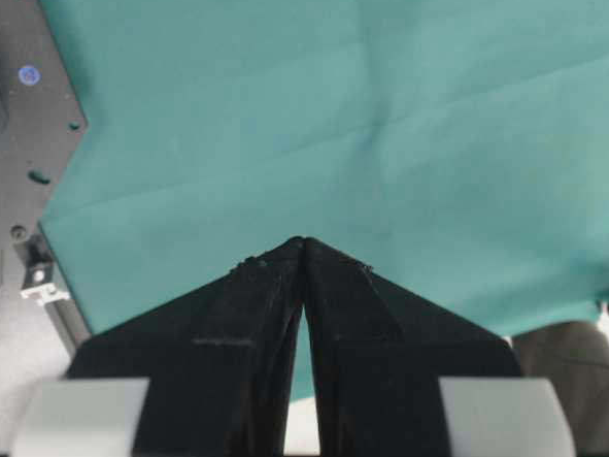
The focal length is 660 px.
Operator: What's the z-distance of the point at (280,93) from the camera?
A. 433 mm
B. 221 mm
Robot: A
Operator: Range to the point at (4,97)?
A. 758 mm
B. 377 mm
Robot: B
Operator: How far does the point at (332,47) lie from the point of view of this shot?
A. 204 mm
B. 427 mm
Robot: B
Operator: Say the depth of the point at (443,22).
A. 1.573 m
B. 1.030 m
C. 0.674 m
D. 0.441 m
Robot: D
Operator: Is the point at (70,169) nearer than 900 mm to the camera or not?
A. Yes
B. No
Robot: A
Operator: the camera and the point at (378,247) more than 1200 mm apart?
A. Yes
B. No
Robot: B
